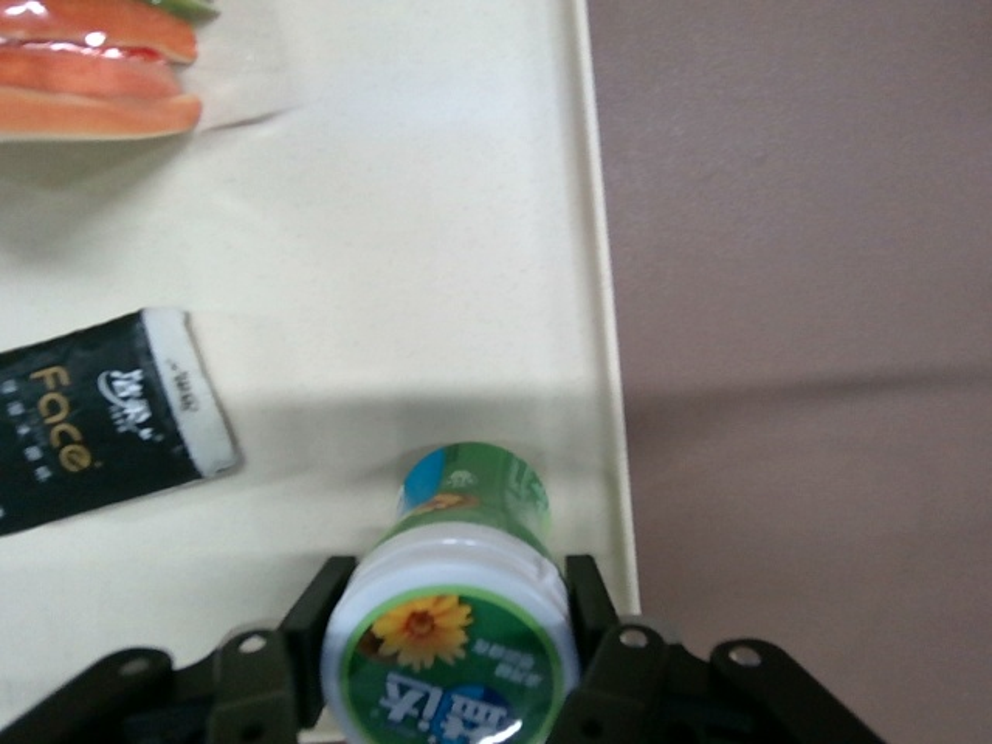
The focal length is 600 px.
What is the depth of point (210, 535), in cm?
21.0
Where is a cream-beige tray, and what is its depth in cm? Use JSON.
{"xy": [465, 278], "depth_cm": 19.4}
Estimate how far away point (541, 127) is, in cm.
18.7
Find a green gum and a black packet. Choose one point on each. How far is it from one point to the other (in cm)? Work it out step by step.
Green gum: pixel (453, 628), depth ≈ 12.2 cm
Black packet: pixel (99, 417), depth ≈ 17.3 cm
Offset in the image plane ≈ 11.5 cm
Depth offset = 17.3 - 12.2 = 5.1 cm
Distance = √(offset in the image plane² + depth offset²) = √(11.5² + 5.1²) = 12.6 cm
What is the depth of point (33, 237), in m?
0.197
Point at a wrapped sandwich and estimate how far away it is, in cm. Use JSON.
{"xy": [93, 68], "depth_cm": 15.5}
